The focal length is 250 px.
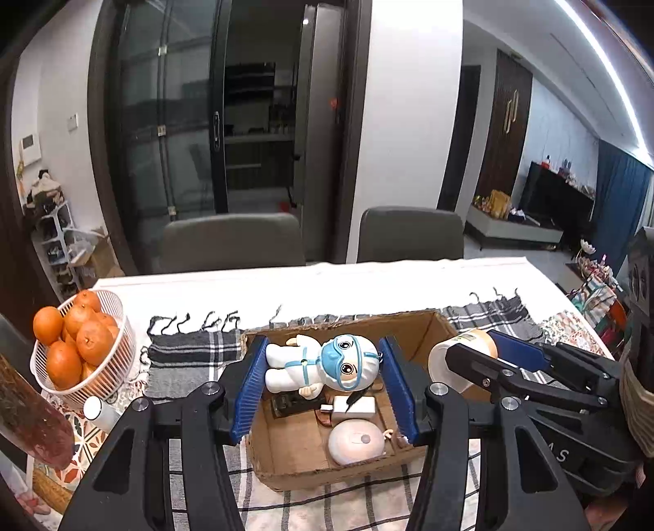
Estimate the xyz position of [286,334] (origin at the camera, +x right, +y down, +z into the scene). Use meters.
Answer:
(-0.038, 0.058, 0.251)

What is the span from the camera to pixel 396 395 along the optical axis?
0.282 feet

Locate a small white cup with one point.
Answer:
(100,411)

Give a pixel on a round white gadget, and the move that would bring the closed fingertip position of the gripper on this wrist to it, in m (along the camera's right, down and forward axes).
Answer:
(356, 443), offset (0.038, 0.161, 0.117)

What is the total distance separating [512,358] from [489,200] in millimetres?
2797

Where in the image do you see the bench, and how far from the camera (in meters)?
[327, 282], 0.557 meters

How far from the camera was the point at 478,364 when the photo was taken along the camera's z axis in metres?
0.11

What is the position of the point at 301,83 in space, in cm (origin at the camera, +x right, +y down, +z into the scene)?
(-12.7, -110.9, 111.8)

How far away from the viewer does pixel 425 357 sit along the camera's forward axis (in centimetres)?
31.2

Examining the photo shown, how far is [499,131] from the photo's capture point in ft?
6.04

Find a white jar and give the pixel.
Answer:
[440,361]

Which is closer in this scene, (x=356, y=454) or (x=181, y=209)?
(x=356, y=454)

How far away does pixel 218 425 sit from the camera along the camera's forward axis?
0.205 ft

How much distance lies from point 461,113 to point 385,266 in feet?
9.51

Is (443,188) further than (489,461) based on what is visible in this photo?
Yes

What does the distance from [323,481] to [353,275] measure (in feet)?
1.49

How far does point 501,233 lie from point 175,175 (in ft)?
9.64

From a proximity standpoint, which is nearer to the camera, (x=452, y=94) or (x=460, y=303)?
(x=460, y=303)

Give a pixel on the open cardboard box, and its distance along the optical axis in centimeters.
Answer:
(425, 331), 30.6 centimeters

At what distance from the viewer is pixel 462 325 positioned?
0.47m

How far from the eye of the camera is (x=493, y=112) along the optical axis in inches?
67.76

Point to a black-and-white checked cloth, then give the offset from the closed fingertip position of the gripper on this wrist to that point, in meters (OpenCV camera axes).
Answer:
(192, 355), offset (-0.221, 0.097, 0.238)

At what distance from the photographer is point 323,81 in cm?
112.0
